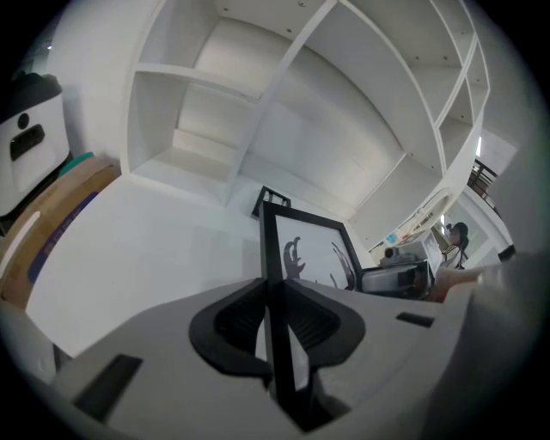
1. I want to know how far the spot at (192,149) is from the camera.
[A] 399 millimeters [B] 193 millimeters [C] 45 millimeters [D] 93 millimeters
A
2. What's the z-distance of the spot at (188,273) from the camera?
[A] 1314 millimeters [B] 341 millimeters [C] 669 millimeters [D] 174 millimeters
D
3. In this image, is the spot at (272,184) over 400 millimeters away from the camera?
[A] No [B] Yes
B
